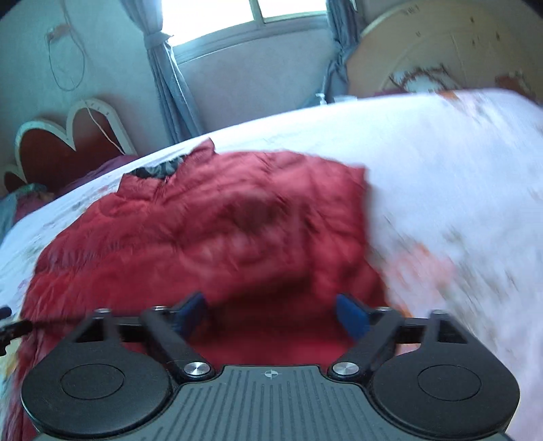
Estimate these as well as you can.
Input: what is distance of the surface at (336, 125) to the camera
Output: 391 millimetres
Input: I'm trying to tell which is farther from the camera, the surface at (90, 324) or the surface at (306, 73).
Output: the surface at (306, 73)
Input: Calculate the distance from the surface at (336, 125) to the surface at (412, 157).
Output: 153 millimetres
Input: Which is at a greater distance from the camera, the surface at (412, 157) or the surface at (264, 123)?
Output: the surface at (264, 123)
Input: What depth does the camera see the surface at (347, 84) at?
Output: 1046 millimetres
